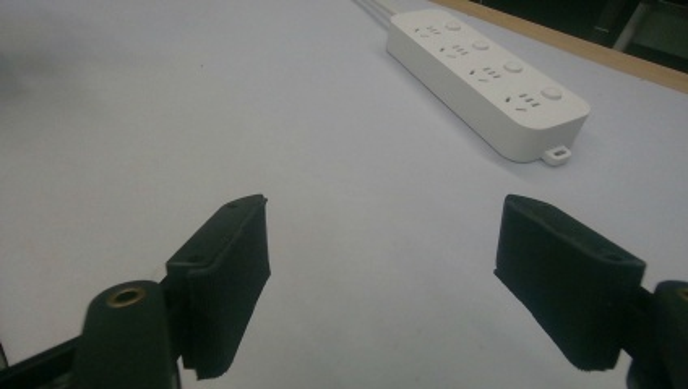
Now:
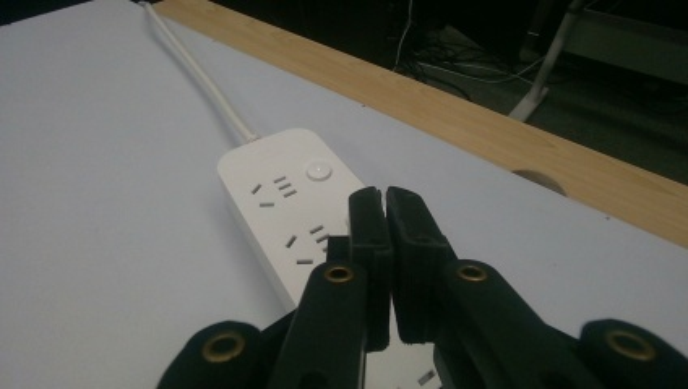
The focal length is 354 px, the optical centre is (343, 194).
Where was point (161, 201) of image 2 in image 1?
[345, 47]
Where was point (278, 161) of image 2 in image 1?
[426, 20]
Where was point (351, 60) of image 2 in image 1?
out of view
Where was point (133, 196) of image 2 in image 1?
[327, 44]
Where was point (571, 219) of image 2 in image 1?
[615, 78]
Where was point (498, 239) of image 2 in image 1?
[563, 81]
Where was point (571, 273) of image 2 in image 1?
[611, 98]
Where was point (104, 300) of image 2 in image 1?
[327, 81]
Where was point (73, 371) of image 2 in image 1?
[322, 102]
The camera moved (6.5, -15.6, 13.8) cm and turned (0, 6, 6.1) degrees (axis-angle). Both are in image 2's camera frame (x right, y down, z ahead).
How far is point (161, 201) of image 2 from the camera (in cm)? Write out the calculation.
In image 1: (345, 47)
Lens distortion: small
With the camera's turn undone = (345, 47) rotated by (0, -6, -6.1) degrees = (292, 49)
Parallax in y = 49 − 201 = -152 px
Pixels from centre = 49 − 194 = -145 px
Depth = (focal length × move down − pixels from centre × move ahead) / parallax = (354 × (-15.6) − (-145) × 13.8) / (-152) = (-5522.4 − (-2001)) / (-152) = -3521.4 / (-152) = 23.2 cm
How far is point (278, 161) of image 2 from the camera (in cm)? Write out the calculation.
In image 1: (426, 20)
Lens distortion: small
With the camera's turn undone = (426, 20) rotated by (0, -6, -6.1) degrees = (369, 17)
Parallax in y = 17 − 161 = -144 px
Pixels from centre = 17 − 194 = -177 px
Depth = (focal length × move down − pixels from centre × move ahead) / parallax = (354 × (-15.6) − (-177) × 13.8) / (-144) = (-5522.4 − (-2442.6)) / (-144) = -3079.8 / (-144) = 21.4 cm
